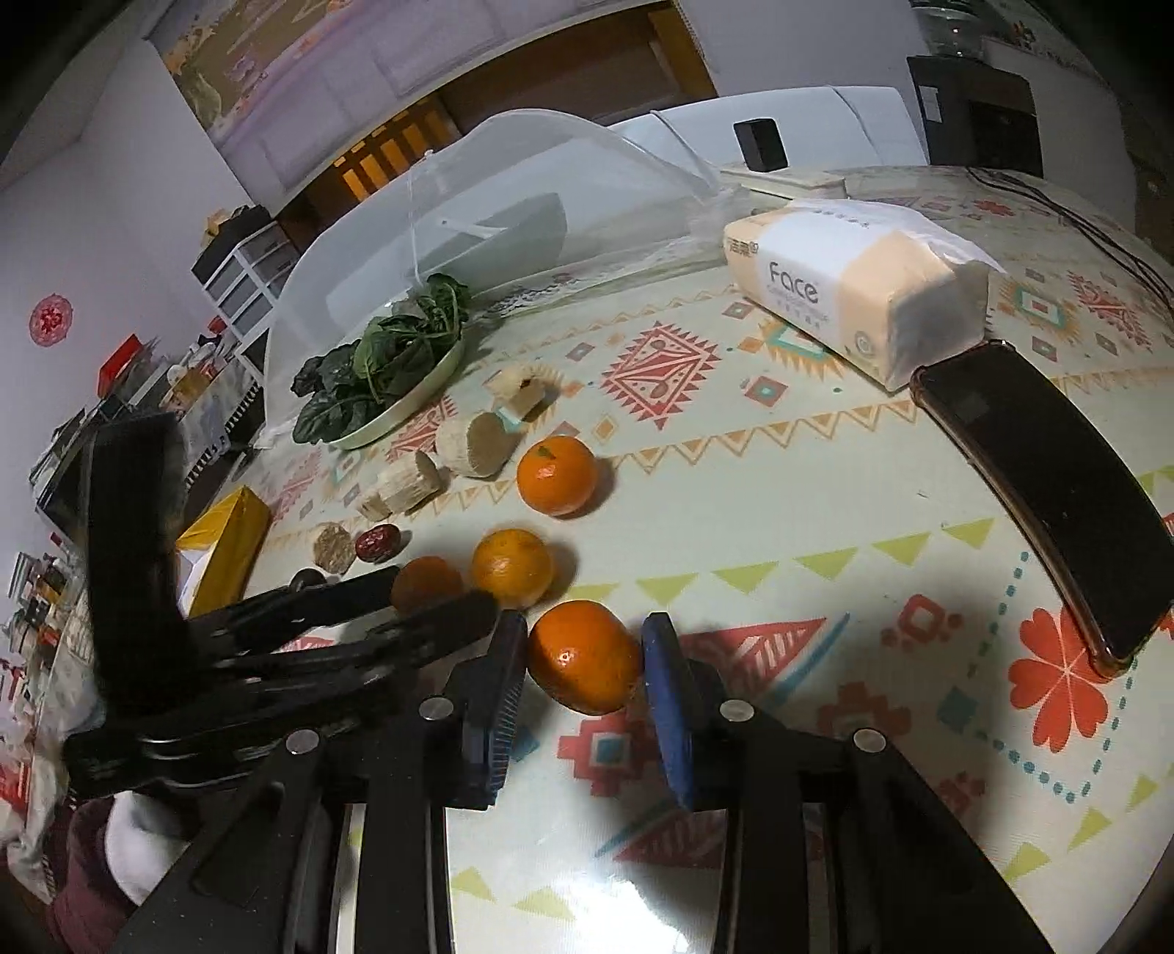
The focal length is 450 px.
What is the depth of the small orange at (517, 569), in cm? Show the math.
Physical size ≈ 3.1 cm
Endpoints: (479, 542), (546, 589)
Apparent size = √((546 - 479)² + (589 - 542)²) = 82 px
Distance = focal length × physical size / apparent size = 450 × 3.1 / 82 = 17.0 cm
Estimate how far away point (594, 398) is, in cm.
25.6
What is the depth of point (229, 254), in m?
0.993
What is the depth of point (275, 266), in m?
1.133
